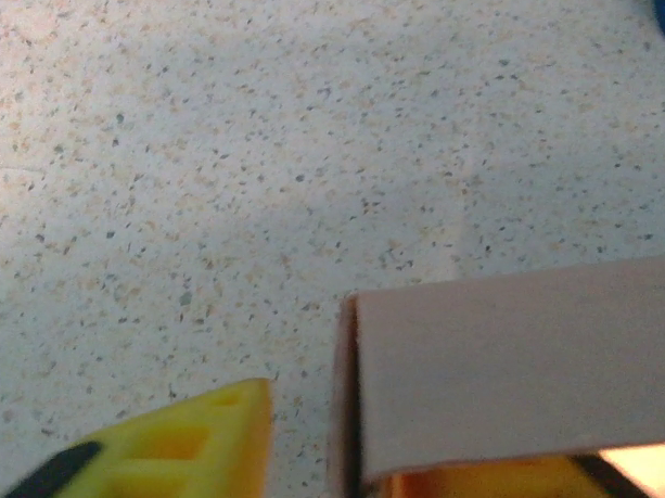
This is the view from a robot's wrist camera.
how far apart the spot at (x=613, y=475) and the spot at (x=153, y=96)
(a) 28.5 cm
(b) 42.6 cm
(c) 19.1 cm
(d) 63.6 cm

c

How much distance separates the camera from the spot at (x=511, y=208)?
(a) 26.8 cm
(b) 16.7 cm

b

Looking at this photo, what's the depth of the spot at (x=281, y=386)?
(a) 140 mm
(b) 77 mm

a

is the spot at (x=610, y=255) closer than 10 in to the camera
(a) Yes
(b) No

a

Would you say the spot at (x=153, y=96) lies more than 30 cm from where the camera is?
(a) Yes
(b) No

b

